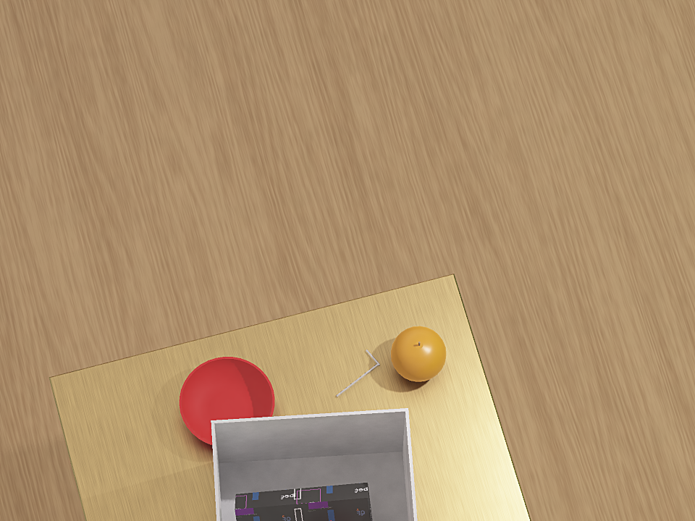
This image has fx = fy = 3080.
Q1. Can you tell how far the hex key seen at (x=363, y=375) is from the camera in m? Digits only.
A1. 4.25

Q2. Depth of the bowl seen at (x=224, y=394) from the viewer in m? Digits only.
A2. 4.24

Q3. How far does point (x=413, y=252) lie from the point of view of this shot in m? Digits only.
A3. 5.32

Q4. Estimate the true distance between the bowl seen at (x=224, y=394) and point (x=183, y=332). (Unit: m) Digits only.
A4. 1.03

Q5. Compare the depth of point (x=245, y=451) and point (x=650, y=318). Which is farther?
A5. point (x=650, y=318)

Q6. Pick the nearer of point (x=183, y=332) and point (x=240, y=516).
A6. point (x=240, y=516)

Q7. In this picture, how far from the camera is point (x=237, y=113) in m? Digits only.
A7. 5.42

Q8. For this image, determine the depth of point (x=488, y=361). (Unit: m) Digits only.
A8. 5.25

